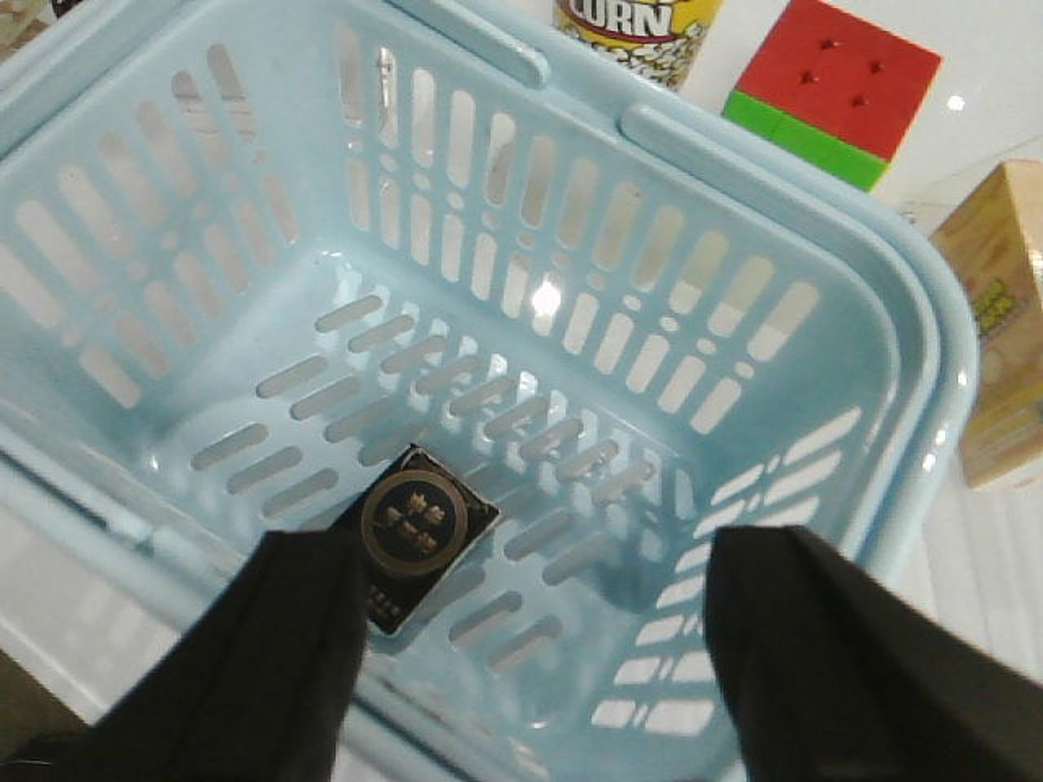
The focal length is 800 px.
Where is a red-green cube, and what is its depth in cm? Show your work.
Pixel: (831, 83)
Opposite edges: (760, 47), (909, 127)
Span in pixels = √((909 - 760)² + (127 - 47)²) = 169 px
True span ≈ 8.7 cm
Depth = focal length × true span / span in pixels = 800 × 8.7 / 169 = 41.2 cm
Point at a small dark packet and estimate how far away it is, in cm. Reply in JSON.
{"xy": [416, 528], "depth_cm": 36.7}
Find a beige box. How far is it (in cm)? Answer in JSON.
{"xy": [1003, 311], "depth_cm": 40.5}
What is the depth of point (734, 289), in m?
0.313
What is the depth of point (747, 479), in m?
0.353
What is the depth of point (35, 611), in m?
0.366
